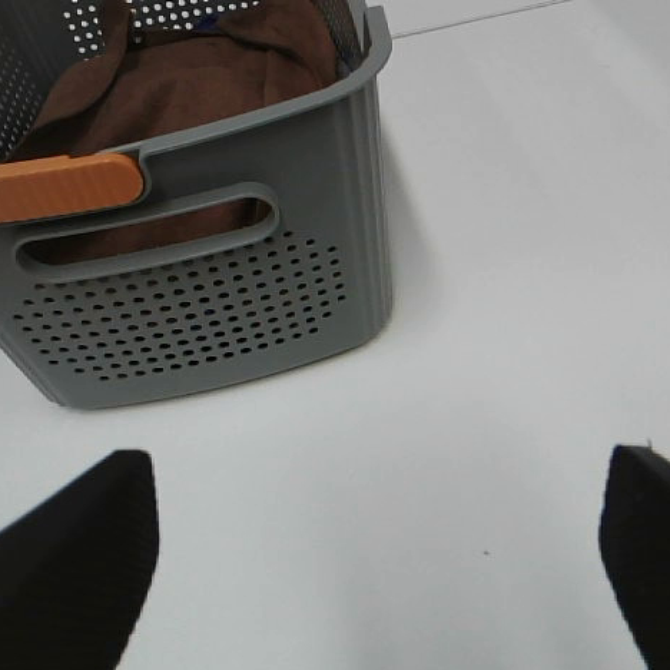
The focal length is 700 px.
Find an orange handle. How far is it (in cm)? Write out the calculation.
Position in the image: (32, 188)
Endpoints: (28, 161), (35, 219)
Apparent size = sqrt((35 - 28)^2 + (219 - 161)^2) = 58 px
True size ≈ 2.4 cm
Distance = focal length * true size / apparent size = 700 * 2.4 / 58 = 29.0 cm
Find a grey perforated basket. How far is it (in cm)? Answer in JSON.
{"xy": [195, 308], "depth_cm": 37.2}
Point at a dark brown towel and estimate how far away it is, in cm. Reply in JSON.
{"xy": [195, 79], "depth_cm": 45.2}
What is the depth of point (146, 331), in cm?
37.9
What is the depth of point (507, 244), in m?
0.502
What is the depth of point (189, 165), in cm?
29.9
